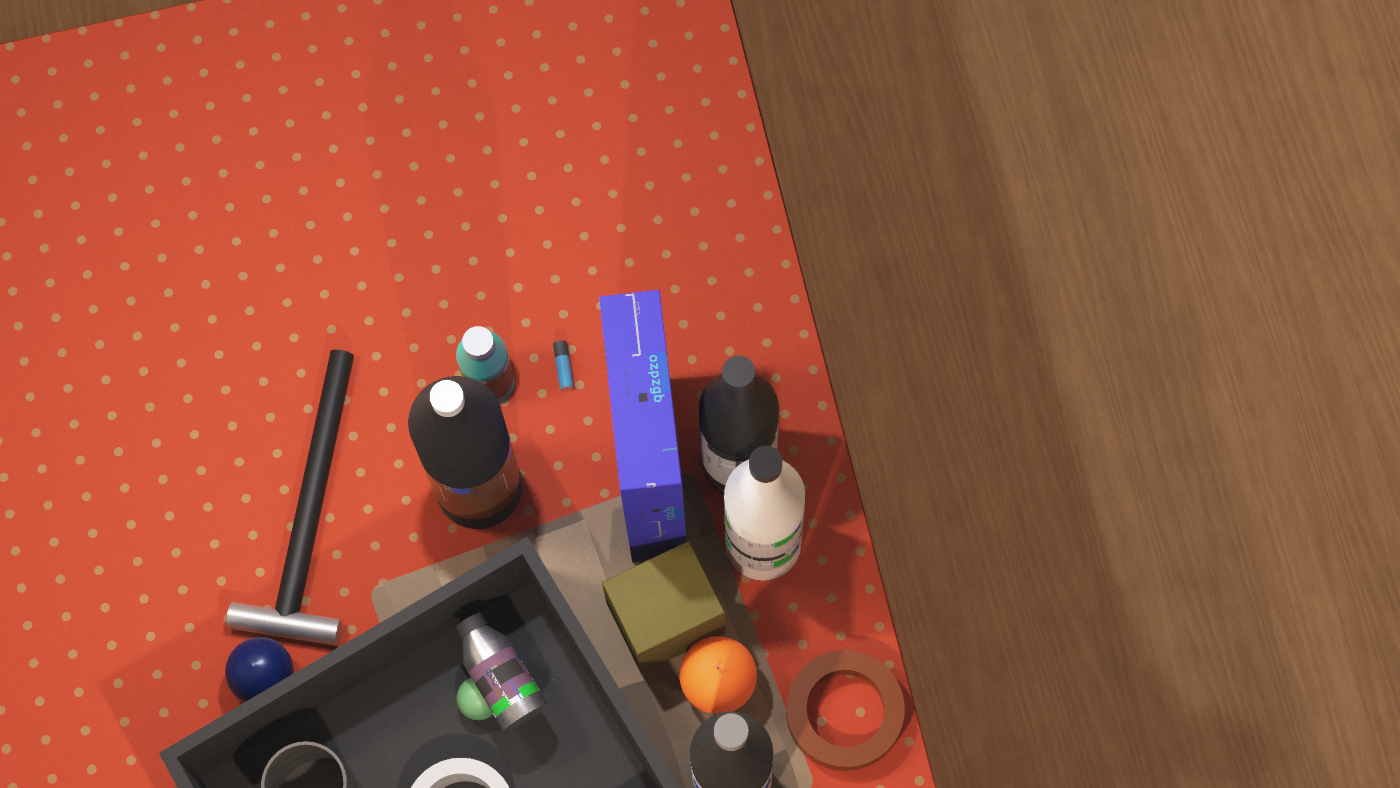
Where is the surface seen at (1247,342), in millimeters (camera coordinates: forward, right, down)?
(3625, 745, -70)

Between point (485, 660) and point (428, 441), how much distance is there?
0.791ft

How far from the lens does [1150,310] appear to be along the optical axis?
364.1 cm

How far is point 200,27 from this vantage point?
285.1 centimetres

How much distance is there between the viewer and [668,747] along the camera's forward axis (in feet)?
8.573

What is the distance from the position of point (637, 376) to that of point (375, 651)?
38.7 centimetres

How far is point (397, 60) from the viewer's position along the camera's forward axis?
283.6cm

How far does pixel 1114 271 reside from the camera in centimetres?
365.8

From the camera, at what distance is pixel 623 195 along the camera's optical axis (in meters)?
2.786

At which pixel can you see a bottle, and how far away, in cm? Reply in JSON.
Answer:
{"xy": [466, 451], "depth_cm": 244.8}

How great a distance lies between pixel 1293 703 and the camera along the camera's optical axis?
136.91 inches

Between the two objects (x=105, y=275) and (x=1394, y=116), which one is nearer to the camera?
(x=105, y=275)

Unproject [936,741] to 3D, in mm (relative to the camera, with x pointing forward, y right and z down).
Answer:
(3470, 308, 452)

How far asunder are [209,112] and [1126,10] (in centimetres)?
149.3

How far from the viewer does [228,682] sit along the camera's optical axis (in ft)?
8.503

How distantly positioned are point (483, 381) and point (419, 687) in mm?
309

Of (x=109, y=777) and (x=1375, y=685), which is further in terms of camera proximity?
(x=1375, y=685)

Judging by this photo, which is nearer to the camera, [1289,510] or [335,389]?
[335,389]
